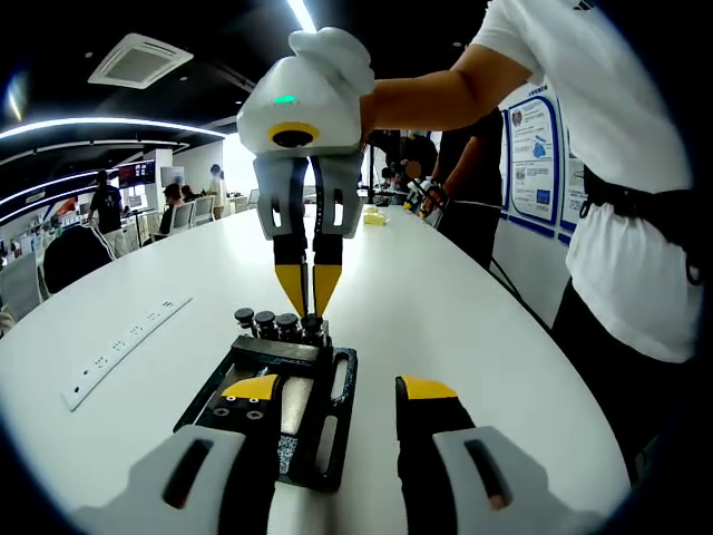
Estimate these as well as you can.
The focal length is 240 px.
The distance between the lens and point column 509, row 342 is 24.0 centimeters.
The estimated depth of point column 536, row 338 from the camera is 23.8 centimeters.
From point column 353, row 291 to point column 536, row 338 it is 30.4 centimeters.
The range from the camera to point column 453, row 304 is 34.2 centimeters.
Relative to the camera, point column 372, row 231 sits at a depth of 85.5 centimeters.
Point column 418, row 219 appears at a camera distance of 117.3 centimeters.
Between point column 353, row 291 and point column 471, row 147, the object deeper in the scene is point column 471, row 147.
